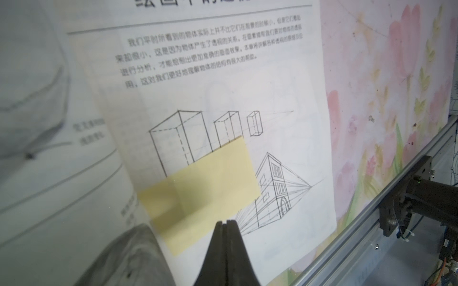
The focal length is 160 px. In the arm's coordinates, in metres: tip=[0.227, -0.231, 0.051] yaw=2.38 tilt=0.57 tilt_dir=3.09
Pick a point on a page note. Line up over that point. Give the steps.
Page note: at (211, 185)
Where the gripper would land: (209, 205)
Gap right in the picture ≈ 0.001 m
Gap up in the picture ≈ 0.015 m
Picture right, in the arm's axes = (cos(yaw), sin(yaw)) = (cos(2.38), sin(2.38)) = (-0.724, 0.690)
Picture up, in the arm's axes = (-sin(yaw), cos(yaw)) = (-0.690, -0.724)
Move = gap right × picture right + gap up × picture up = 0.001 × (-0.724, 0.690) + 0.015 × (-0.690, -0.724) = (-0.011, -0.010) m
Target = tip + move = (0.227, -0.231) + (-0.011, -0.010) = (0.216, -0.241) m
Length of the move = √((-0.011)² + (-0.010)²) = 0.015 m
Lined up to begin with (within 0.02 m)? 0.015 < 0.02, so yes
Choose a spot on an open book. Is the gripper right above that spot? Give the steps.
Open book: at (285, 87)
Where the gripper would land: (209, 205)
Gap right in the picture ≈ 0.067 m
Gap up in the picture ≈ 0.088 m
Picture right, in the arm's axes = (cos(yaw), sin(yaw)) = (cos(2.38), sin(2.38)) = (-0.724, 0.690)
Picture up, in the arm's axes = (-sin(yaw), cos(yaw)) = (-0.690, -0.724)
Move = gap right × picture right + gap up × picture up = 0.067 × (-0.724, 0.690) + 0.088 × (-0.690, -0.724) = (-0.109, -0.017) m
Target = tip + move = (0.227, -0.231) + (-0.109, -0.017) = (0.118, -0.248) m
Length of the move = √((-0.109)² + (-0.017)²) = 0.110 m
Lined up (within 0.02 m)? 0.110 ≥ 0.02, so no
